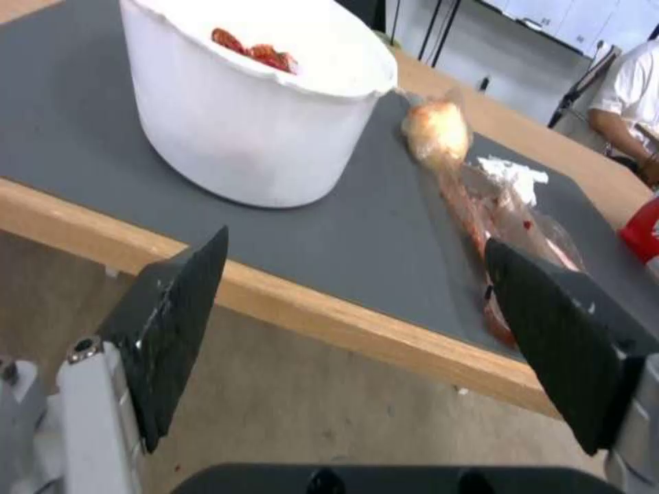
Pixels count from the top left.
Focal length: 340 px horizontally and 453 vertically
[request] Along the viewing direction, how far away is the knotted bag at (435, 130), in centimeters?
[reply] 39.8cm or so.
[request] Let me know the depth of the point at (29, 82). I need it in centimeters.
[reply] 25.7cm from the camera.
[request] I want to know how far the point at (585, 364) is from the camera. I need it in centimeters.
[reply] Looks like 8.1cm.
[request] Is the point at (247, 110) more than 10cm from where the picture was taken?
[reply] yes
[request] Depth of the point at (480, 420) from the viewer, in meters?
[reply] Looks like 1.196m.
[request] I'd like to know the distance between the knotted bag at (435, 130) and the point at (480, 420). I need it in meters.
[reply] Around 1.067m, point to point.
